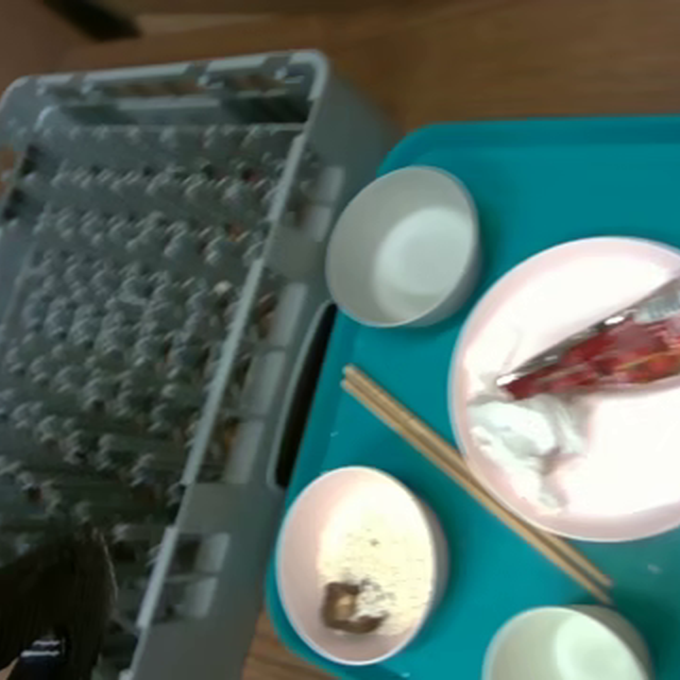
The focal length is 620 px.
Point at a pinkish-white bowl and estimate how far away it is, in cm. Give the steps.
Pixel: (333, 492)
Edges: (294, 503), (420, 628)
Size in the image = √((420 - 294)² + (628 - 503)²) = 177 px
Real size ≈ 11.6 cm
Depth = focal length × real size / size in the image = 620 × 11.6 / 177 = 40.6 cm
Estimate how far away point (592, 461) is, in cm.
37.4
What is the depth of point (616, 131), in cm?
41.5
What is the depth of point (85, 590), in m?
0.088
